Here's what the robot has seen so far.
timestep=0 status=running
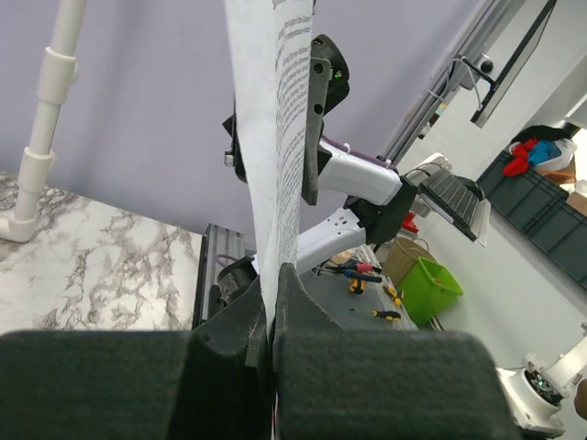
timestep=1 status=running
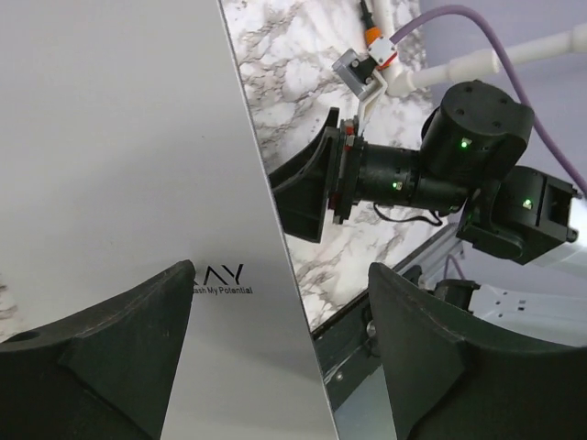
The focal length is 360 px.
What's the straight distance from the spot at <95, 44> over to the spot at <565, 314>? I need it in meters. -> Around 0.5 m.
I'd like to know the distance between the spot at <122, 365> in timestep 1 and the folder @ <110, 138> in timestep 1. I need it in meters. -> Around 0.1 m.
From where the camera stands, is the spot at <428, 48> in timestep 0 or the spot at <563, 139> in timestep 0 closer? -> The spot at <428, 48> in timestep 0.
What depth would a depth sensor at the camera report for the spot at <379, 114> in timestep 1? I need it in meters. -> Around 0.6 m.
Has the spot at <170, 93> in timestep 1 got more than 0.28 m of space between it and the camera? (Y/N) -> N.
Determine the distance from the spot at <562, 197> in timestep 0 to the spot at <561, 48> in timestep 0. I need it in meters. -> Around 1.1 m.
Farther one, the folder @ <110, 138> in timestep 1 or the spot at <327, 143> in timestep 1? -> The spot at <327, 143> in timestep 1.
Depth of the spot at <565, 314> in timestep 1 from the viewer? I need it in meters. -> Around 0.4 m.
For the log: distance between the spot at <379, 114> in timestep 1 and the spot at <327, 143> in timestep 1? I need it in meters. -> Around 0.4 m.
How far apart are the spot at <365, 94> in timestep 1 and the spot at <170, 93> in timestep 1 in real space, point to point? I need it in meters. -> Around 0.2 m.
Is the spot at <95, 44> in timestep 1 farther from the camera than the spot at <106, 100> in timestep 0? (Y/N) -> N.
